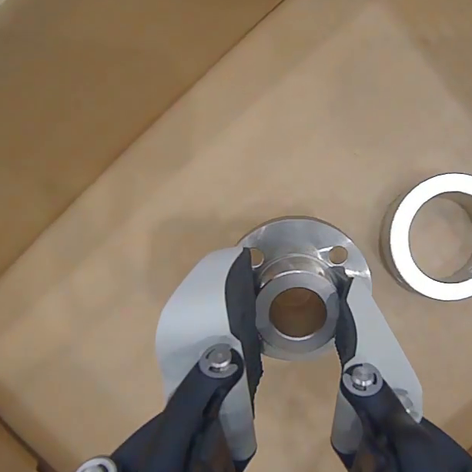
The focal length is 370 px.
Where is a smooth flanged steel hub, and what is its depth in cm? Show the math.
Location: (296, 256)
Opposite edges: (295, 217), (324, 350)
Apparent size = sqrt((324 - 295)^2 + (350 - 217)^2) = 136 px
Actual size ≈ 4.9 cm
Distance = focal length * actual size / apparent size = 370 * 4.9 / 136 = 13.3 cm
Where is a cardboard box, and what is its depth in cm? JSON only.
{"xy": [70, 86], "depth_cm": 11.6}
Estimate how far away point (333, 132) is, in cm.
15.1
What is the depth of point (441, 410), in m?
0.166
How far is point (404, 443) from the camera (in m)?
0.075
